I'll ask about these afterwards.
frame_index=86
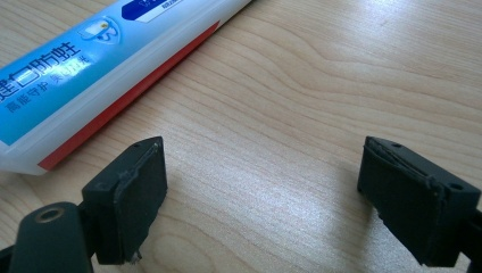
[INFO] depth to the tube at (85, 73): 9.6 cm
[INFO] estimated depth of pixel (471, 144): 11.3 cm
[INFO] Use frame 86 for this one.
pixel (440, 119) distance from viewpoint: 11.9 cm
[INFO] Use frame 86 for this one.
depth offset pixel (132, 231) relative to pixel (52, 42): -3.1 cm
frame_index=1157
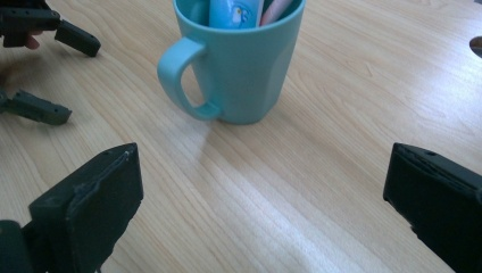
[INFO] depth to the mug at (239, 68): 16.1 cm
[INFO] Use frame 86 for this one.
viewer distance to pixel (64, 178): 10.8 cm
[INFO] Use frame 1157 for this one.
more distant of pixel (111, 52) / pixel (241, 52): pixel (111, 52)
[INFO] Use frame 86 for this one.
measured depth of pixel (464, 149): 11.2 cm
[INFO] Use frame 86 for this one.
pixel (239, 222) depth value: 9.8 cm
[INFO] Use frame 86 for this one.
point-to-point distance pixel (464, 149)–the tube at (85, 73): 16.6 cm
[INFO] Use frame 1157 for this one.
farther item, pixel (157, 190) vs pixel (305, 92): pixel (305, 92)
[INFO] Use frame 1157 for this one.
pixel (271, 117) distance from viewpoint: 23.0 cm
